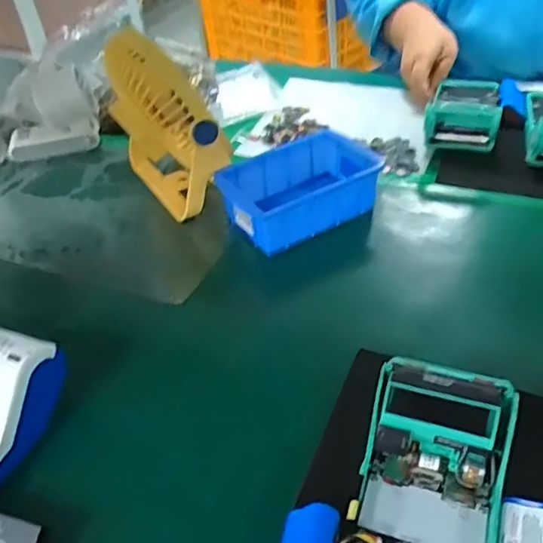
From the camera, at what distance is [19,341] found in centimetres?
39.8

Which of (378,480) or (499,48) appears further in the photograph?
(499,48)

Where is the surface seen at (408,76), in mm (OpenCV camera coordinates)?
(180, -257, 743)

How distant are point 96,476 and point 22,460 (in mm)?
59

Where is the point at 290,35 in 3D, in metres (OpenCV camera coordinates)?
(0.074, -0.907, 2.171)

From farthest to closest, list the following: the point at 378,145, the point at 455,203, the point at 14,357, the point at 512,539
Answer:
the point at 378,145
the point at 455,203
the point at 14,357
the point at 512,539

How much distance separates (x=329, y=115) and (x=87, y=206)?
354mm

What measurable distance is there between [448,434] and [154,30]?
2.441m

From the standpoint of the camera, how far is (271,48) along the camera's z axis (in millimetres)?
2226

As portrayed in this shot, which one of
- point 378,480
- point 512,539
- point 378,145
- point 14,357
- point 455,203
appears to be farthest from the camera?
point 378,145

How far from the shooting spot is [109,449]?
0.429 metres

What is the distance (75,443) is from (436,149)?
0.503m

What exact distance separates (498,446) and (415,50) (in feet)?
1.909

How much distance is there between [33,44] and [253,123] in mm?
310

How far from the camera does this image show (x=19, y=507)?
1.279 feet

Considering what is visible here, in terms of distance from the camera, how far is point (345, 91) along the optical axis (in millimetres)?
855

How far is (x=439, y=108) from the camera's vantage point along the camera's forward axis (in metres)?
0.610

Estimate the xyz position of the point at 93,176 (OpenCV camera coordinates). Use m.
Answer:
(-0.214, -0.115, 0.678)

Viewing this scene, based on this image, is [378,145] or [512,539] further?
[378,145]

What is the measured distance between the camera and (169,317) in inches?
18.95

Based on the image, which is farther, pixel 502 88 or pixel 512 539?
pixel 502 88

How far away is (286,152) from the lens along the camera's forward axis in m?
0.588

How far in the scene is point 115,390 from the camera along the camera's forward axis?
43.3 cm
